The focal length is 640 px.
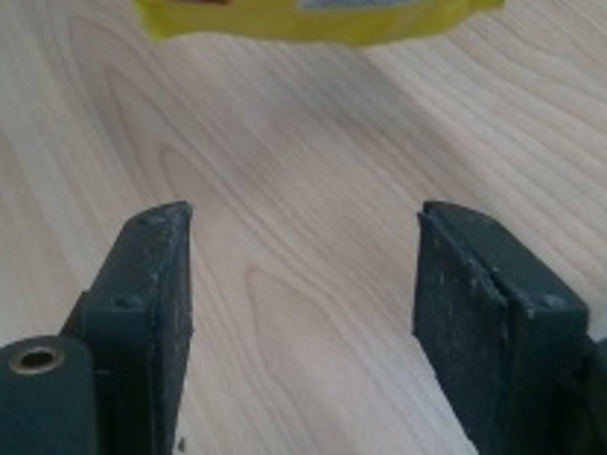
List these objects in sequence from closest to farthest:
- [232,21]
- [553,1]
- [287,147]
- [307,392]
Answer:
[232,21] → [307,392] → [287,147] → [553,1]

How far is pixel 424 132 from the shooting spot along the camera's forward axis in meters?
0.212

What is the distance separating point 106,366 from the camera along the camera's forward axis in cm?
7.1

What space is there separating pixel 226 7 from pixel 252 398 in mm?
100

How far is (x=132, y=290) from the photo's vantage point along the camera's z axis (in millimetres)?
75

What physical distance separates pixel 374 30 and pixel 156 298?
108mm

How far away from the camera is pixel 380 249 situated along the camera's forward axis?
0.191m

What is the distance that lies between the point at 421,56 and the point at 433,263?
5.86 inches

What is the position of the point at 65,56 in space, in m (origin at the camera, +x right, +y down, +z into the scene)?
(-0.097, -0.069, 0.250)

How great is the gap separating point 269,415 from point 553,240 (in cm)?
9.4

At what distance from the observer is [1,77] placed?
0.248 m

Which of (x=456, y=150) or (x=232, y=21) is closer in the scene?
(x=232, y=21)

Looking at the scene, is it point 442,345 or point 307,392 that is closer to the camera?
point 442,345

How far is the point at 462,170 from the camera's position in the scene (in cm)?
20.3

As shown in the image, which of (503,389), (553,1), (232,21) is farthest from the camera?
(553,1)

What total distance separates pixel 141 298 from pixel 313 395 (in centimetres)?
10.5

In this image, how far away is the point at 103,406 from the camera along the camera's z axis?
2.70 inches

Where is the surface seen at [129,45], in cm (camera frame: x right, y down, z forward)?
(-7.0, -7.3, 25.0)

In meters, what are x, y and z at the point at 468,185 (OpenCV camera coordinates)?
(0.050, -0.013, 0.200)

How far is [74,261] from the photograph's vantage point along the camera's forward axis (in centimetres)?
19.9

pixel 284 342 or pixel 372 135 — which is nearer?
pixel 284 342

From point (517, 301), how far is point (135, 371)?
45mm

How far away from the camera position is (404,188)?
0.201 m
